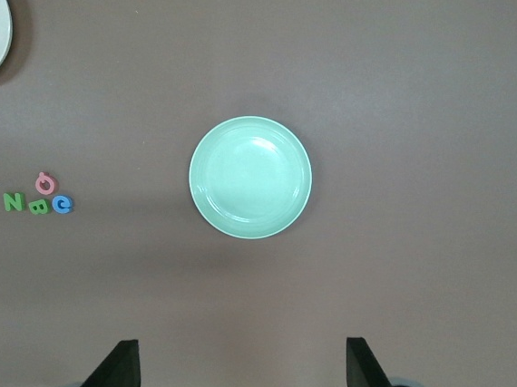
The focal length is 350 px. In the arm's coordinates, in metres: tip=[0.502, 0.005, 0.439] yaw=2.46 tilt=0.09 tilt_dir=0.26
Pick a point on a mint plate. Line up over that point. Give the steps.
Mint plate: pixel (250, 177)
Spot straight below the gripper: (270, 204)
Error right in the image ≈ -0.031 m
Error up in the image ≈ 0.047 m
Image right, in the arm's axes = (cos(yaw), sin(yaw)) = (cos(2.46), sin(2.46)) = (-0.777, 0.630)
Image up, in the arm's axes = (-sin(yaw), cos(yaw)) = (-0.630, -0.777)
Move = error right · image right + error up · image up = -0.031 · (-0.777, 0.630) + 0.047 · (-0.630, -0.777) = (-0.006, -0.056) m
Target = tip + move = (0.502, 0.005) + (-0.006, -0.056) = (0.496, -0.051) m
Distance to move = √((-0.006)² + (-0.056)²) = 0.056 m
Lined up already (within 0.02 m)? 0.056 ≥ 0.02, so no
